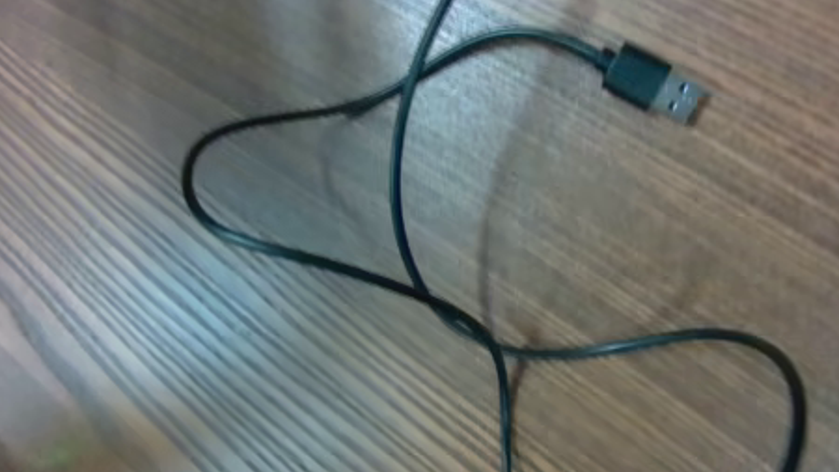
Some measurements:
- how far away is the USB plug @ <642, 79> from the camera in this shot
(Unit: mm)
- Approximately 193 mm.
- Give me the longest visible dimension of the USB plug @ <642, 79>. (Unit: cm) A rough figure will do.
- It's 3 cm long.
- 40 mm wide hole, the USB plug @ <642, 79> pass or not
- Yes.
